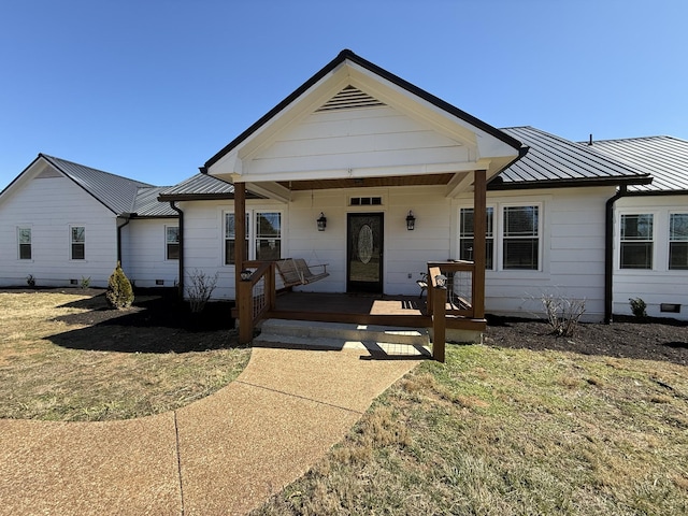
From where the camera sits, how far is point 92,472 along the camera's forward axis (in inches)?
90.9

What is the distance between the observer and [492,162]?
219 inches

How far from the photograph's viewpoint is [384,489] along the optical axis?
2156 mm

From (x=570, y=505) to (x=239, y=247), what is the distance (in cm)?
604

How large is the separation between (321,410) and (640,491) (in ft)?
8.51

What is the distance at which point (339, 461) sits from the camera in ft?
8.00

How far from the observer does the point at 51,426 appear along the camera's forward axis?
2.90 m

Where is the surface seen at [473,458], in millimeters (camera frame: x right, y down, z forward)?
(1062, 1643, 2494)

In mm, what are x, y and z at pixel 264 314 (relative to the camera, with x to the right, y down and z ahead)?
(-1643, 1174, 6328)

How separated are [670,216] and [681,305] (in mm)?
2242

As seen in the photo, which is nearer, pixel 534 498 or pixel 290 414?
pixel 534 498

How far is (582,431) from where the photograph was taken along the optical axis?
115 inches

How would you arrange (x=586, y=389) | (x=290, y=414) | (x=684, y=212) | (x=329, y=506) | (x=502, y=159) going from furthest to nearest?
(x=684, y=212) > (x=502, y=159) > (x=586, y=389) > (x=290, y=414) > (x=329, y=506)

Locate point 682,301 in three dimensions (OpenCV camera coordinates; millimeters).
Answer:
(8411, 1083, 7570)

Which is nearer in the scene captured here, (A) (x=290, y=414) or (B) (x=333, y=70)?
(A) (x=290, y=414)

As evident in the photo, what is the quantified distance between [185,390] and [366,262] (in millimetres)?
5723

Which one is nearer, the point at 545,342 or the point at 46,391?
the point at 46,391

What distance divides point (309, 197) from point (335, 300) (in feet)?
10.7

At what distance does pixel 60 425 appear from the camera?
293 centimetres

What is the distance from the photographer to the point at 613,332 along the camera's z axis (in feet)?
20.8

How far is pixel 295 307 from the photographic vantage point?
6.65m

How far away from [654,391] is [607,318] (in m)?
4.03

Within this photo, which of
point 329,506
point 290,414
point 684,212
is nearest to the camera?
point 329,506
